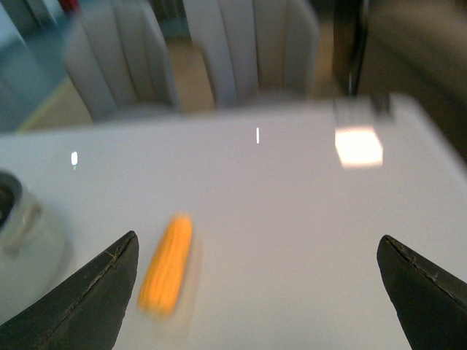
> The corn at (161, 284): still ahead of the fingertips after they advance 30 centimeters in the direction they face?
no
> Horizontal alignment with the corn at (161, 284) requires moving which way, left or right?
left
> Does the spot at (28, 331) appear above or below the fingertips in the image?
below
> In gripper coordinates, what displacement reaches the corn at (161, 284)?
10.0 centimeters to the left, 23.2 centimeters down and 17.5 centimeters forward
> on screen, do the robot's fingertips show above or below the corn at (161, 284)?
above
